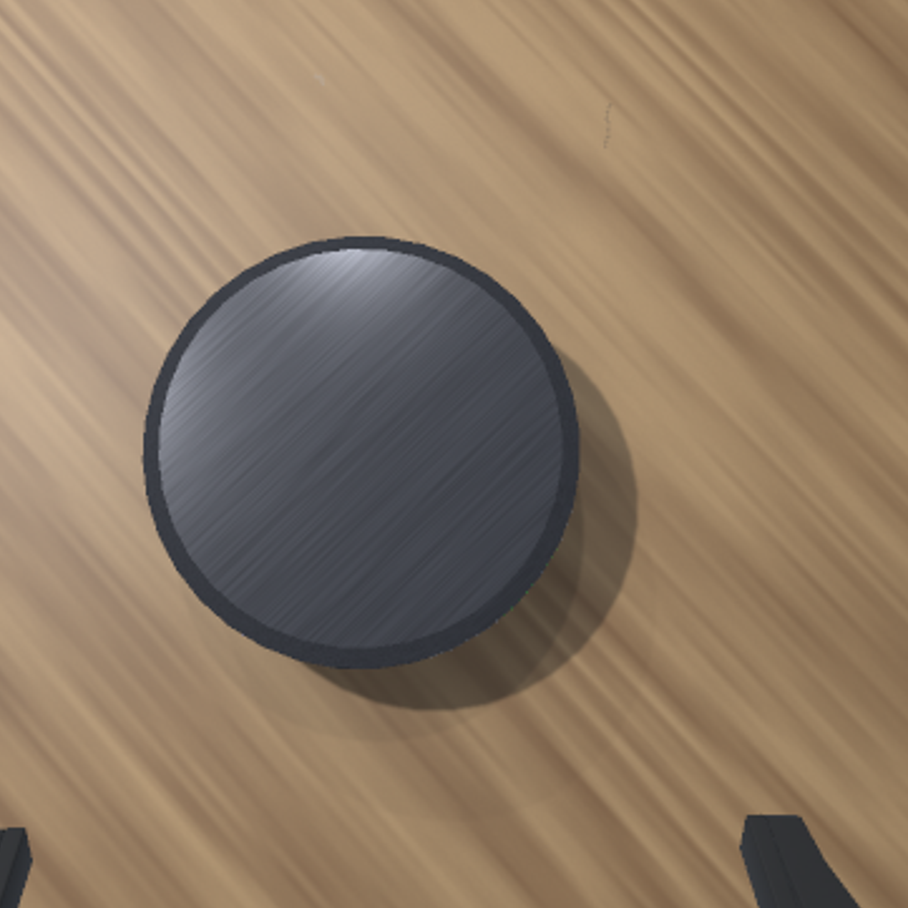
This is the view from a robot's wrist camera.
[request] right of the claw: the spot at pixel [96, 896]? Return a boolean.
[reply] false
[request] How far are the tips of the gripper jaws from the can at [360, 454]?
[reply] 10.3 cm
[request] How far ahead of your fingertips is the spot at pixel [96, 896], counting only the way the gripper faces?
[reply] 7.5 cm
